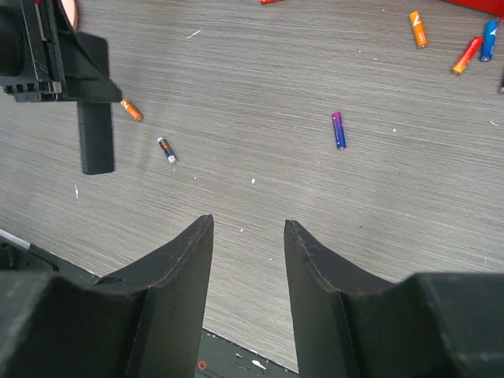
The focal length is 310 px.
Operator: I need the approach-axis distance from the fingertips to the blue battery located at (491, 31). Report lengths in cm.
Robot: Roughly 25.2 cm
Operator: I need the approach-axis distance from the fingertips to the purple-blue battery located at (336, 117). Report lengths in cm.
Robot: Roughly 21.0 cm
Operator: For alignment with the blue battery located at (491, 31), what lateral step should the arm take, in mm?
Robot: Right by 251 mm
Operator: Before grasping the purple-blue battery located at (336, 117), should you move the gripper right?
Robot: Yep
